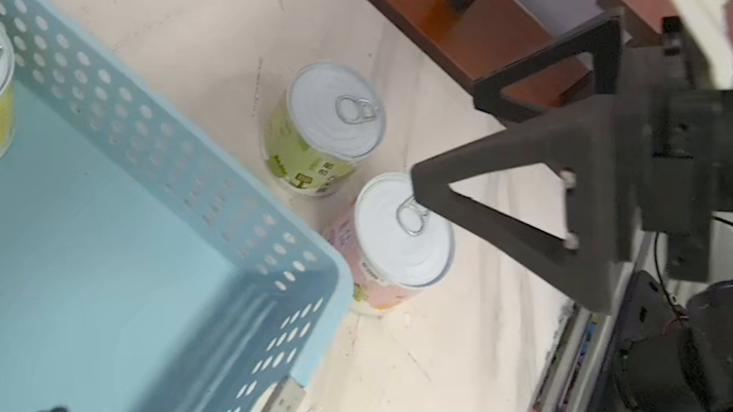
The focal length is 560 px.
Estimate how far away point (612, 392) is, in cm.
44.1
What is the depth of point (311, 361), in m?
0.27
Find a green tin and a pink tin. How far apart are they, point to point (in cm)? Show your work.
Green tin: at (328, 131), depth ~ 37.6 cm
Pink tin: at (401, 243), depth ~ 36.0 cm
Gap in the image plane ~ 8.3 cm
Depth gap = 37.6 - 36.0 = 1.6 cm
Straight-line distance = sqrt(gap in the image plane**2 + depth gap**2) = sqrt(8.3**2 + 1.6**2) = 8.5 cm
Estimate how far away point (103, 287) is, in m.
0.33
